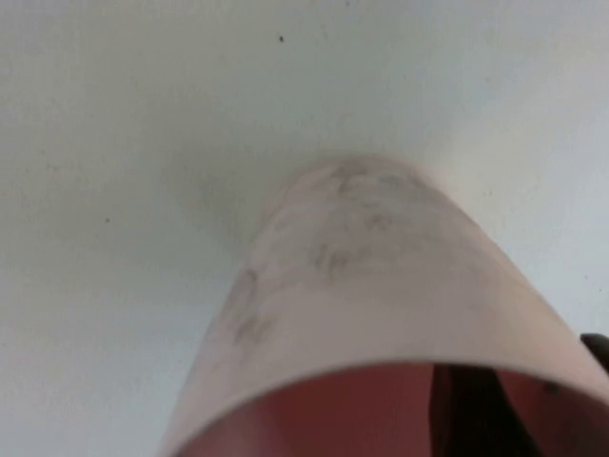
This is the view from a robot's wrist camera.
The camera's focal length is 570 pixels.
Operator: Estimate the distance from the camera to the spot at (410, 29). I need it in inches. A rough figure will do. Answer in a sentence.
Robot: Its depth is about 6 inches.
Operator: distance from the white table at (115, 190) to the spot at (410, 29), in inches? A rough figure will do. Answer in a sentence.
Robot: They're about 4 inches apart.
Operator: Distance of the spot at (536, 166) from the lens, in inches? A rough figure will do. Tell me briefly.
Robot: Approximately 6 inches.
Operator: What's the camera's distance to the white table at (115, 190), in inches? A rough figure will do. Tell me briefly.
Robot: 7 inches.
